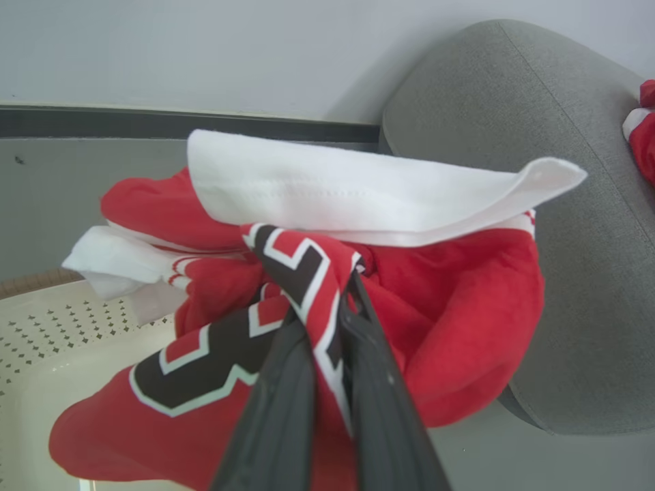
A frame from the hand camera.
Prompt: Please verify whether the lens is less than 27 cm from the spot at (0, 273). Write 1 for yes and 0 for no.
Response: 0

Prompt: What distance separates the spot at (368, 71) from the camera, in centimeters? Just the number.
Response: 52.2

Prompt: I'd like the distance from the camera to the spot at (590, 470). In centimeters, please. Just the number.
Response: 61.4

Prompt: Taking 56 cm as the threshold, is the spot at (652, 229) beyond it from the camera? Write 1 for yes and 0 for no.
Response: 0

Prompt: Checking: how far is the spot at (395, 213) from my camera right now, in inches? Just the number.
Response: 4.4

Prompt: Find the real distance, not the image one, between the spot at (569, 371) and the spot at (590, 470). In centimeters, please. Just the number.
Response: 46.6

